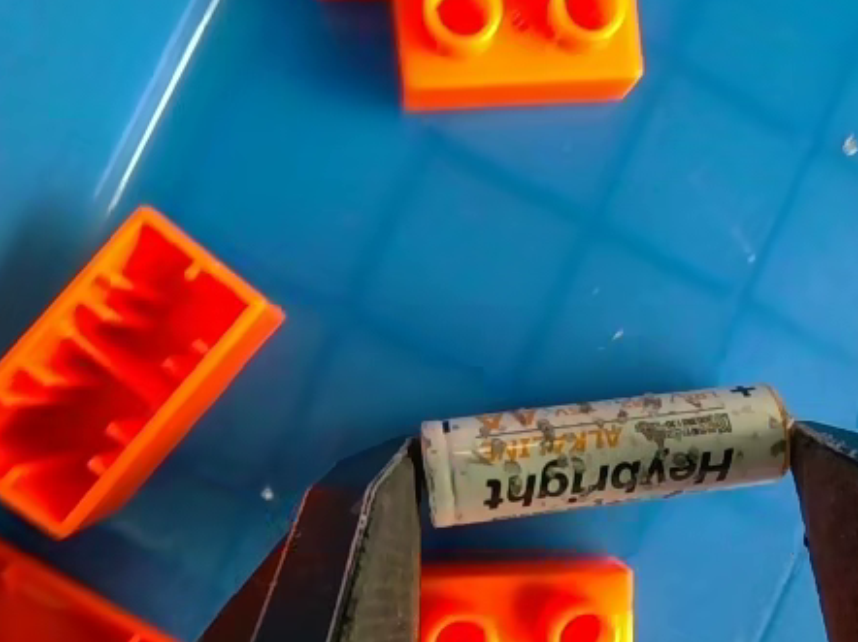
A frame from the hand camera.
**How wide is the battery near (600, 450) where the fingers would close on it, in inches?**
0.5 inches.

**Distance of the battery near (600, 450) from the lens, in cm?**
10.2 centimetres.

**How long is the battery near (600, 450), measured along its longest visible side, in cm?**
5.0 centimetres.

